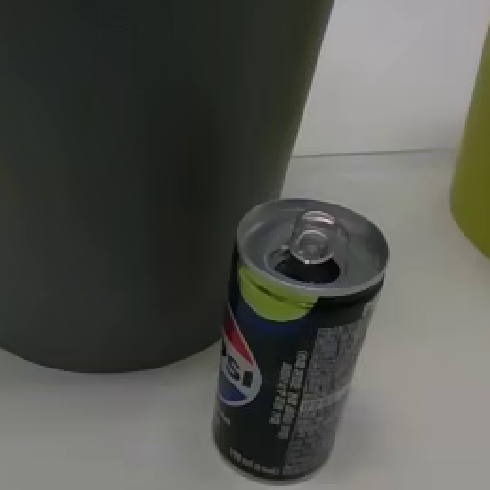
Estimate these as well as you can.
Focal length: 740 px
(1) Looking at the can, how wide is it, in inches? Roughly is fine.
Solution: 2 inches
(2) Please report the distance between the lens and the gray bin. In inches, please. Roughly is fine.
Solution: 9 inches
(3) Length of the straight line joining the gray bin seen at (102, 42) and the can seen at (296, 364), in inches? Roughly is fine.
Solution: 5 inches
